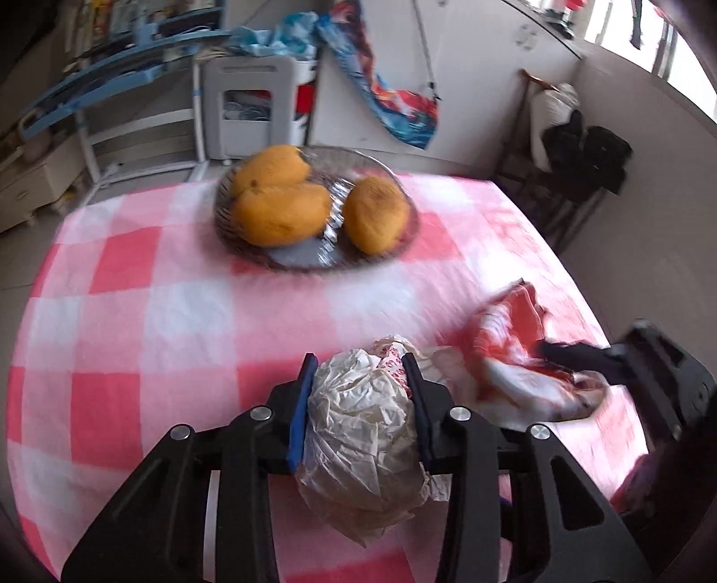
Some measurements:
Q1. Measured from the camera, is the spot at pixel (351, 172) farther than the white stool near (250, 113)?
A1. no

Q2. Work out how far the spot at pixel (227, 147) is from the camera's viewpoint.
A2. ~86.2 cm

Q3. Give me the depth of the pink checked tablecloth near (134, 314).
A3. ~12.7 cm

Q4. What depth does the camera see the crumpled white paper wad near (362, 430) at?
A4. ~8.2 cm

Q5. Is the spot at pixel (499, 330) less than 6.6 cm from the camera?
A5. no

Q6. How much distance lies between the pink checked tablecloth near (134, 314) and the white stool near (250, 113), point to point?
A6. ~95.5 cm

